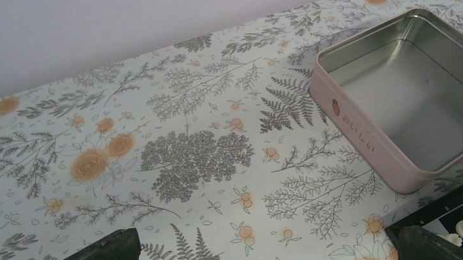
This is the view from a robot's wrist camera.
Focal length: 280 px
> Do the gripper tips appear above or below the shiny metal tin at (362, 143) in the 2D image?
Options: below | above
below
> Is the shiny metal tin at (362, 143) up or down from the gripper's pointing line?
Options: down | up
down
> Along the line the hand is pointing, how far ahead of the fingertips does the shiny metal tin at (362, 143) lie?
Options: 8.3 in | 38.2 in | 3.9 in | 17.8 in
8.3 in
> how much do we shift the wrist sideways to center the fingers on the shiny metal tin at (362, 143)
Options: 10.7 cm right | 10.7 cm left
10.7 cm right
